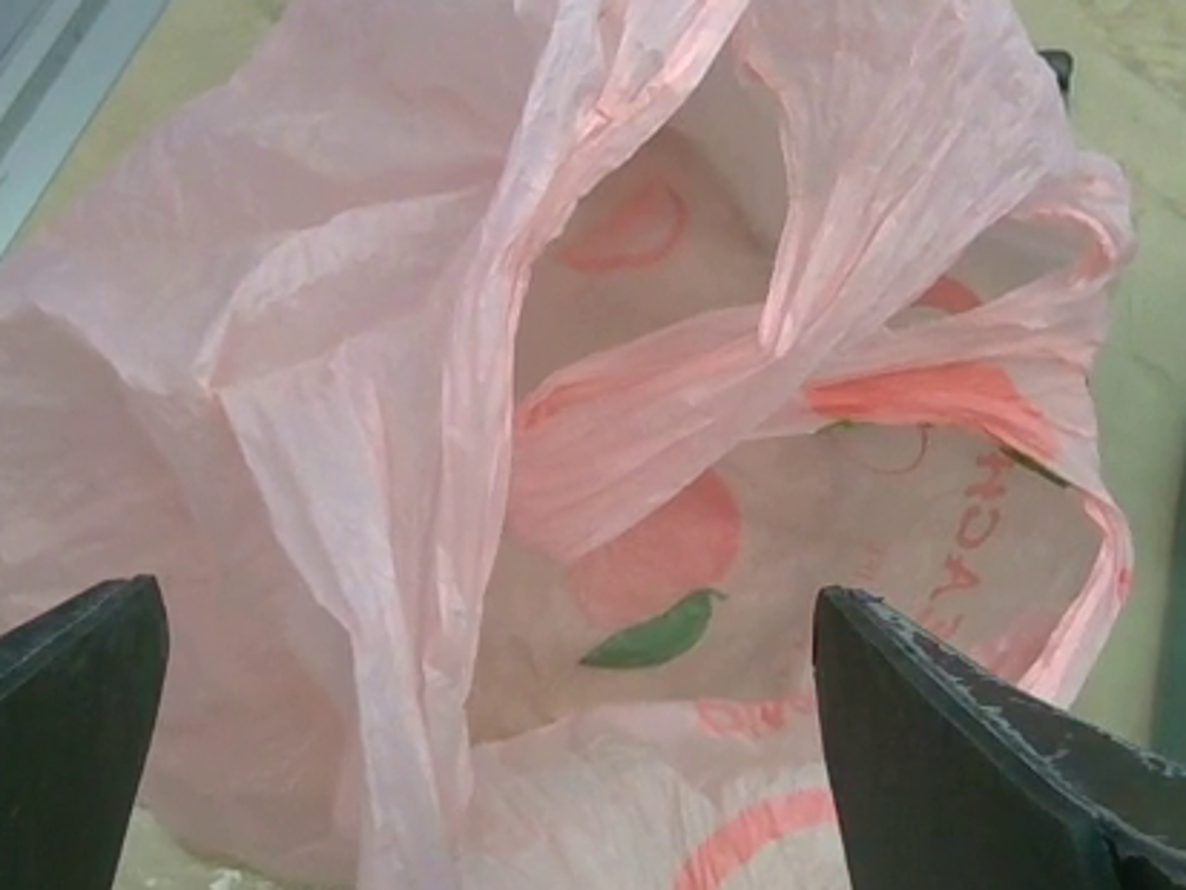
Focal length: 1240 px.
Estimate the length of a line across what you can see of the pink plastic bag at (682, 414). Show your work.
Actual size ≈ 29.3 cm
Edges: (224, 854), (1045, 67)
Apparent size = sqrt((1045 - 224)^2 + (854 - 67)^2) = 1137 px
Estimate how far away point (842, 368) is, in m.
0.329
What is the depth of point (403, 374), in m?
0.200
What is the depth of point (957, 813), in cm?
9.9
